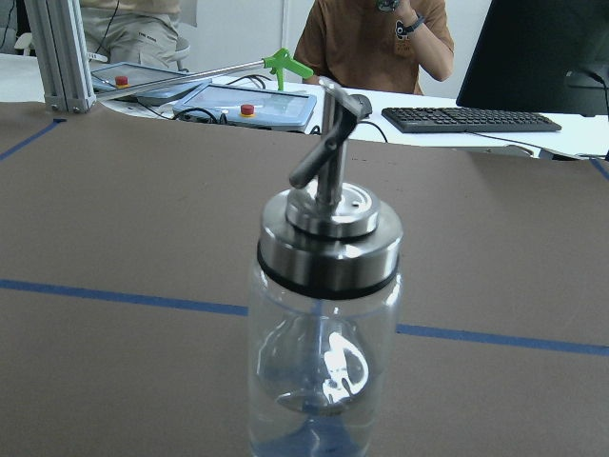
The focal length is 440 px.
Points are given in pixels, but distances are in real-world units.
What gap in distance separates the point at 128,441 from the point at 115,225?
0.237m

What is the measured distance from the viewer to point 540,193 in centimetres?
57.6

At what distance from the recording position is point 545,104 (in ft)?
2.549

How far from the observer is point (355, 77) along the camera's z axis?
157.0cm

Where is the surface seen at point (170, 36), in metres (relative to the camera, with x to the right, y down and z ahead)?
(-0.504, -0.712, 1.644)

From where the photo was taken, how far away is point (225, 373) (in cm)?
29.6

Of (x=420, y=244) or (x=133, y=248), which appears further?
(x=420, y=244)

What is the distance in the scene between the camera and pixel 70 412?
26.3 cm

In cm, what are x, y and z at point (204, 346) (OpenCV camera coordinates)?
(-7.3, 8.5, 31.5)

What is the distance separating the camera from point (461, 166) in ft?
2.067

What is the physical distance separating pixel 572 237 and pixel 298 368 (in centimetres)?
44.4

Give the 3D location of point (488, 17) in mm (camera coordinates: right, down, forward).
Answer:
(281, -321, 674)

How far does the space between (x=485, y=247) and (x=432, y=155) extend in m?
0.237

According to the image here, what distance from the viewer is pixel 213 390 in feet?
0.935

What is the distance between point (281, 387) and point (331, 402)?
2.0 cm

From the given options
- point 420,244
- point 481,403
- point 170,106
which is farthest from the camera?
point 170,106

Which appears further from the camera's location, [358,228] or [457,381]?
[457,381]

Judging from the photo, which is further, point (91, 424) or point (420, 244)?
point (420, 244)

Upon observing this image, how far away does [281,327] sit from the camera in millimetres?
156

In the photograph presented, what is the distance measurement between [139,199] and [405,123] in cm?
73.1

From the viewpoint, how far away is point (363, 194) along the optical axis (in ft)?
0.519

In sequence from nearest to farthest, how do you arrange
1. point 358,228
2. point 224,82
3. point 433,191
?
point 358,228 → point 433,191 → point 224,82

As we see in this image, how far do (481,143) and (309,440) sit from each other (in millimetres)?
970
